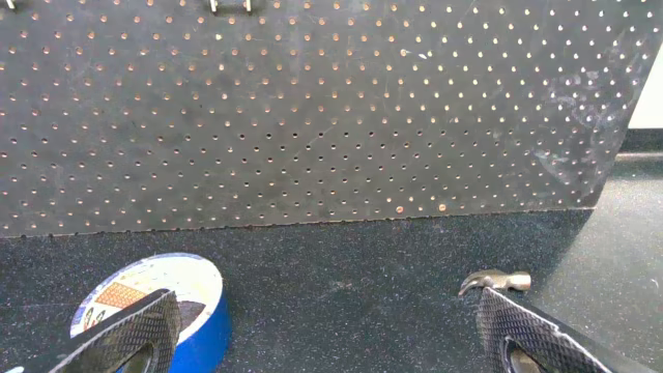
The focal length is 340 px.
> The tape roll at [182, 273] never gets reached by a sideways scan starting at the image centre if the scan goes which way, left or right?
right
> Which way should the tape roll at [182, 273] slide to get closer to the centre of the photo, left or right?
right
